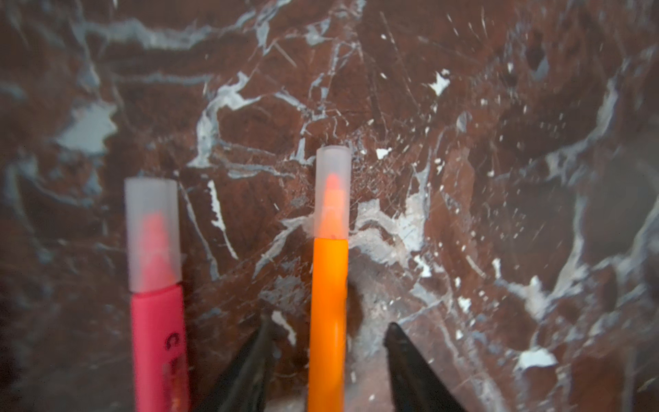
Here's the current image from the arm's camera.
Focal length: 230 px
the translucent pen cap located at 152,199 longest visible dimension = 1.4 in
the translucent pen cap located at 152,199 depth from viewpoint = 3.2 in
